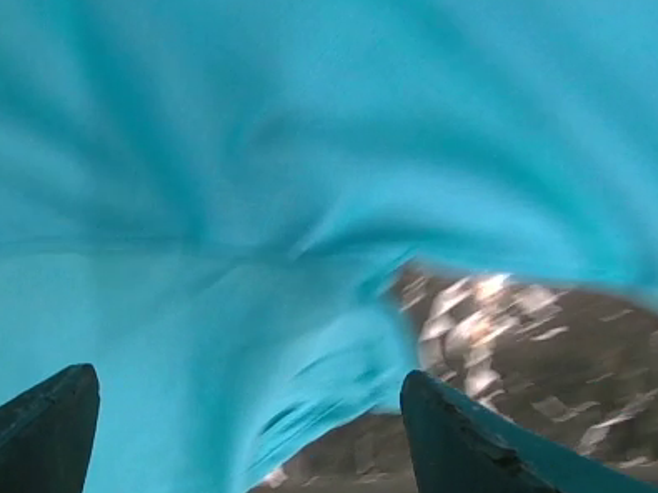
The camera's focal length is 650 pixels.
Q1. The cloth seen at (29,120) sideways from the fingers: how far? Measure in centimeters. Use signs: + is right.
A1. -6.5

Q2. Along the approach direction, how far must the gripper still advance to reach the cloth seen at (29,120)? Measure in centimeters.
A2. 7.7

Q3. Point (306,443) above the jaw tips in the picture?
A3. no

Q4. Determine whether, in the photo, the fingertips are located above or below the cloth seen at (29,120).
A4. below

